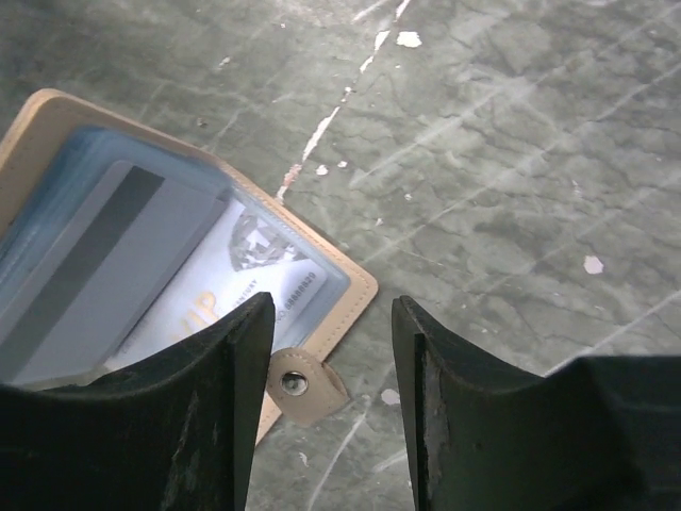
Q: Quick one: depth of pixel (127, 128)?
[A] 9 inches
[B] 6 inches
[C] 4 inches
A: C
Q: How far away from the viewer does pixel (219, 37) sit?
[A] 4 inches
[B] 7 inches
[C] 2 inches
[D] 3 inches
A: B
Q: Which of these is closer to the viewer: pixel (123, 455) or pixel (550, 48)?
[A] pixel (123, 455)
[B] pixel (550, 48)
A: A
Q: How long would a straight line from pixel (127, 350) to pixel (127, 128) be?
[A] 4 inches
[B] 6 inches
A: A
